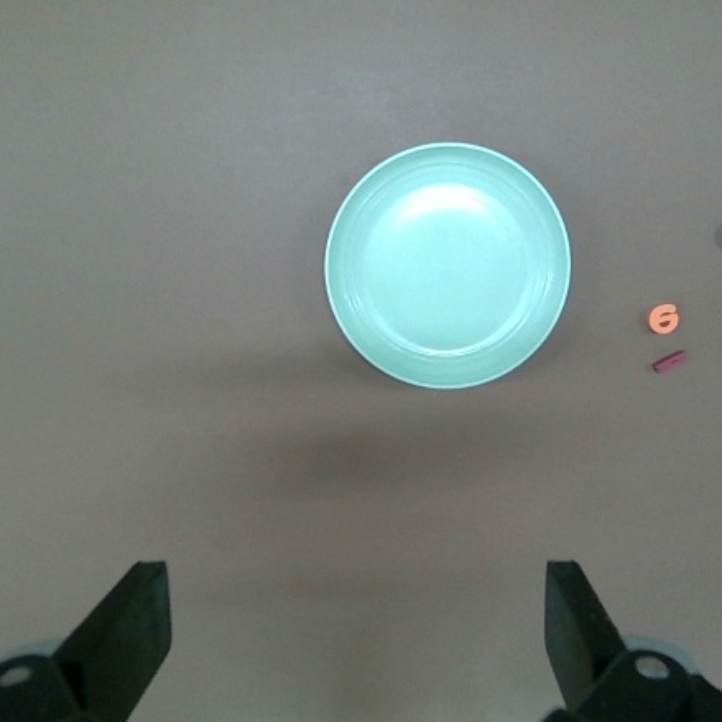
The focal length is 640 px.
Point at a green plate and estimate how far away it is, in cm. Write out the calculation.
Location: (448, 252)
Edge pixels: (448, 143), (448, 387)
Span in pixels = 387 − 143 = 244 px
Actual span ≈ 19.7 cm
Depth = focal length × actual span / span in pixels = 640 × 19.7 / 244 = 51.7 cm
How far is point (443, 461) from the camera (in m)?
0.57
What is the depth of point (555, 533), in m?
0.58
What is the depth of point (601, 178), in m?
0.53
